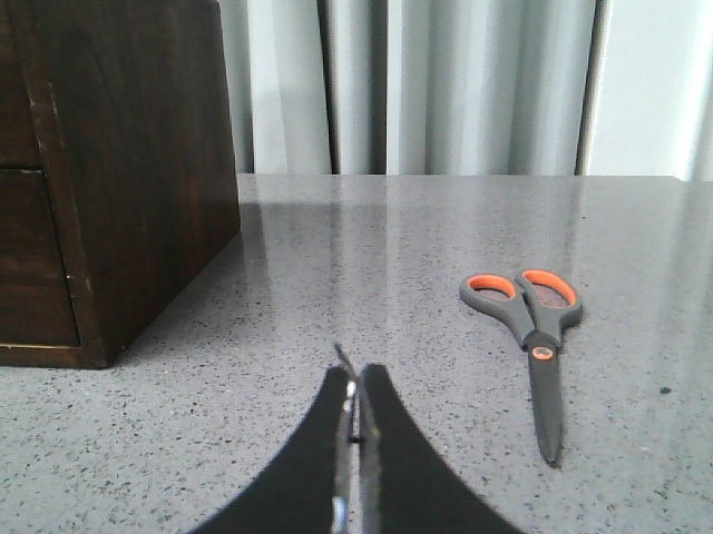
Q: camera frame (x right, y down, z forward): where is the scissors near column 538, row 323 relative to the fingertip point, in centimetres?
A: (10.7, 0.9, 21.5)
